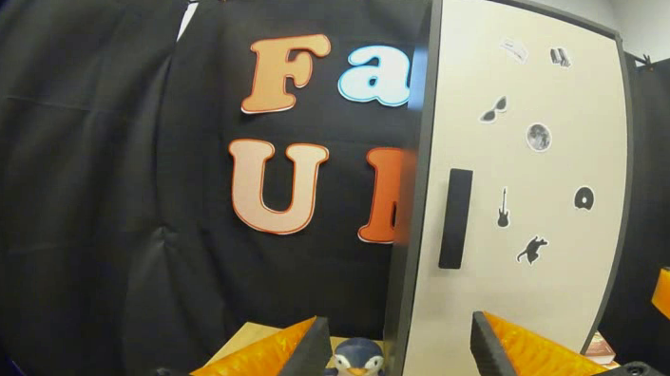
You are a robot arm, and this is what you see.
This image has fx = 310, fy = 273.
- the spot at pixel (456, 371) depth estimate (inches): 14.4
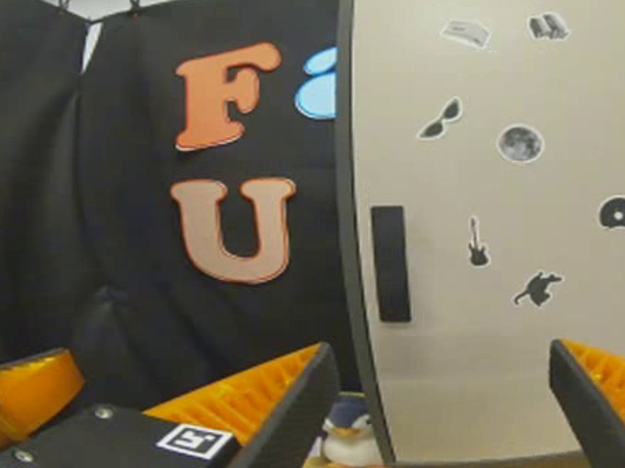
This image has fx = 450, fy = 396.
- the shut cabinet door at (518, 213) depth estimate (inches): 15.9
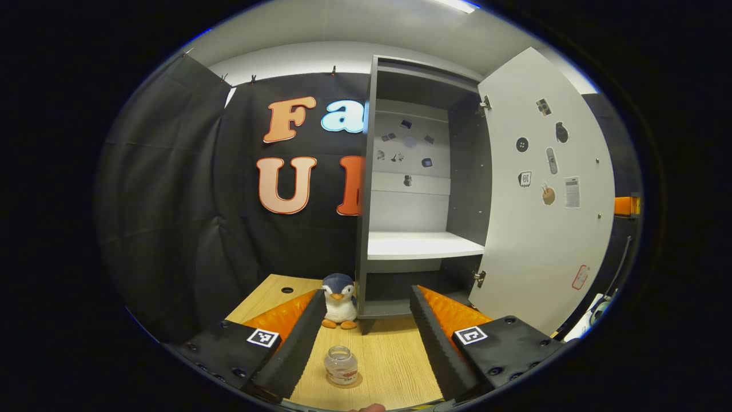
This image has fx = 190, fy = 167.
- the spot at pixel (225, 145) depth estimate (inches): 30.2
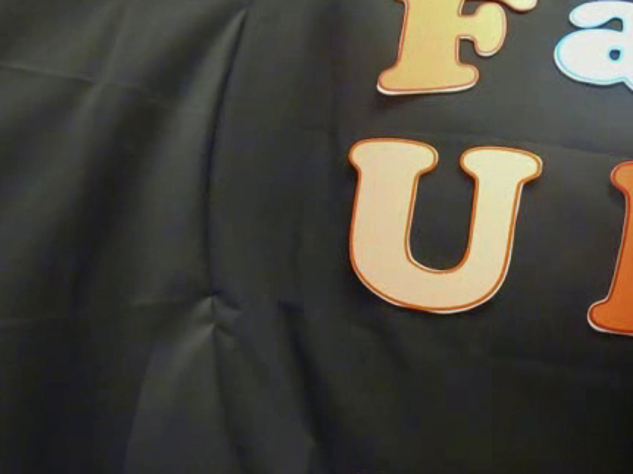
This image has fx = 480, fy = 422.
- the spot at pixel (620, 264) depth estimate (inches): 23.2
